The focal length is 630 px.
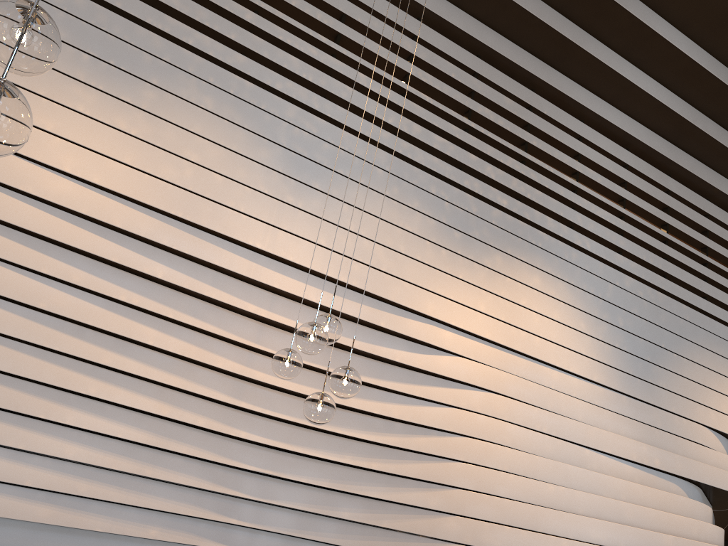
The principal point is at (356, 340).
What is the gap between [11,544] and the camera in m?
3.45

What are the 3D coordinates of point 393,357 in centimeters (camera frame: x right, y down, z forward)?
(25, 11, 427)

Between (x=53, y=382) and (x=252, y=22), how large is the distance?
8.40 ft

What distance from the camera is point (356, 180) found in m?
4.23

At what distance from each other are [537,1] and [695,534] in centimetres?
427

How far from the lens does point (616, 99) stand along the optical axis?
18.1 feet

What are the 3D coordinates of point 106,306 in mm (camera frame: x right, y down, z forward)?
(-1405, -195, 3516)

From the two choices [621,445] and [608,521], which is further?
[621,445]

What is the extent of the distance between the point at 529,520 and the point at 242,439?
80.0 inches

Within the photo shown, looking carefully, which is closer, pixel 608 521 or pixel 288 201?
pixel 288 201

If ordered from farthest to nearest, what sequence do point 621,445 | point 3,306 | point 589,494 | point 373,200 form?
1. point 621,445
2. point 589,494
3. point 373,200
4. point 3,306

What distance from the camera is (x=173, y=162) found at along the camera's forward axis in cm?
364

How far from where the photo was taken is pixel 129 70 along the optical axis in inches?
142

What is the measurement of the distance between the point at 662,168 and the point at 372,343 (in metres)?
3.75

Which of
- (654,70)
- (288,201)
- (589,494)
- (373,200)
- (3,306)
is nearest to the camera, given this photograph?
(3,306)

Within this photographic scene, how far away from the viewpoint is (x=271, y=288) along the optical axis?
393 cm

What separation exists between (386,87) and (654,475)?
3726mm

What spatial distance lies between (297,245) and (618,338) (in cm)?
292

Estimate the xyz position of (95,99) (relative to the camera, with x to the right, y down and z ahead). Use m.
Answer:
(-1.45, -1.34, 3.48)

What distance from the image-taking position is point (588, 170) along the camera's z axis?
5483 millimetres

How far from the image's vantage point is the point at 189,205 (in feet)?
12.0

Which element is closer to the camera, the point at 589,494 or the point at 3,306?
the point at 3,306

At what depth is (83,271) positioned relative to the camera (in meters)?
3.43
